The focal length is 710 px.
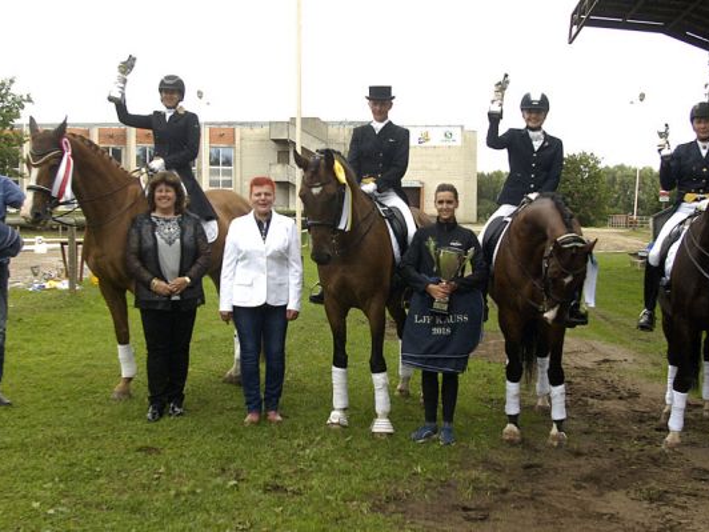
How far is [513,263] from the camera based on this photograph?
636 cm

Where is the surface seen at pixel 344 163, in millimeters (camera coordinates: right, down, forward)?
(-88, -908, 6261)

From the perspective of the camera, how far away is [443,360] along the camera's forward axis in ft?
20.0

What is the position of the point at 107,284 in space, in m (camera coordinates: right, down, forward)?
(-2.54, 0.19, 7.27)

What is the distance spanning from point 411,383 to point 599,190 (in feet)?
106

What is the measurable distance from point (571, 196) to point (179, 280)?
1214 inches

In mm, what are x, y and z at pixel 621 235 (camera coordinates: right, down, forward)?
(17774, -2040, 47144)

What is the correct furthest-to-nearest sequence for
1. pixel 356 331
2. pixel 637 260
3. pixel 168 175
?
1. pixel 637 260
2. pixel 356 331
3. pixel 168 175

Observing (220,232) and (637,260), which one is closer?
(220,232)

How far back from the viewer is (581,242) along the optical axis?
18.1 ft

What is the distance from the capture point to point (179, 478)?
5.18 m

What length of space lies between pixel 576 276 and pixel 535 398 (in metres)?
3.00

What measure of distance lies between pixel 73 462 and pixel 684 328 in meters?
5.30

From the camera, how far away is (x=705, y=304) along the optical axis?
620 centimetres

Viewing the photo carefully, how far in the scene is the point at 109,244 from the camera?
7.07 m

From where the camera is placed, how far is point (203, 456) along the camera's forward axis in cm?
565

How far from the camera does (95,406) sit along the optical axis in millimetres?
7012

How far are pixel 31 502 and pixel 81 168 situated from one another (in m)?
3.51

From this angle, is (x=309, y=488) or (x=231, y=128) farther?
(x=231, y=128)

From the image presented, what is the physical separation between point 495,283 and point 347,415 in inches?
73.9

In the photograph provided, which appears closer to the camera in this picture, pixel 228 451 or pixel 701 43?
pixel 228 451

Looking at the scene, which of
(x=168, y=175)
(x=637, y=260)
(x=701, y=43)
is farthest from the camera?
(x=637, y=260)

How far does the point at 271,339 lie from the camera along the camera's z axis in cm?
656
